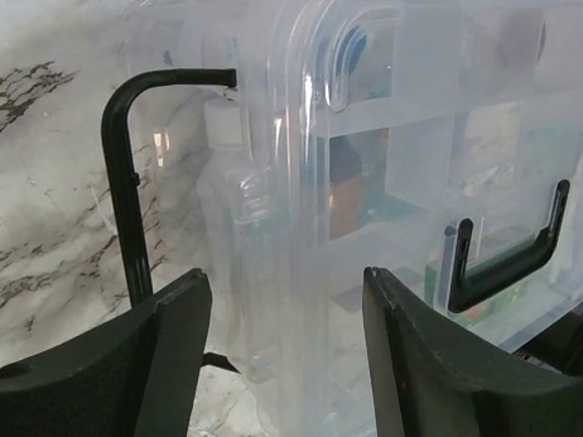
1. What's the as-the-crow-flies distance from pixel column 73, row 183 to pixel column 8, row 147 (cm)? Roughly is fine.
Around 3 centimetres
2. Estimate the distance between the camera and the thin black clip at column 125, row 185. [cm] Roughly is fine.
Around 15 centimetres
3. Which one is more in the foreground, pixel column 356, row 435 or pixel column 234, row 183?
Pixel column 234, row 183
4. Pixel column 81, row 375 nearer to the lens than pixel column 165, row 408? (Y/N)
Y
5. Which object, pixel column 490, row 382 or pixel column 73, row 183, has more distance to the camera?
Pixel column 73, row 183
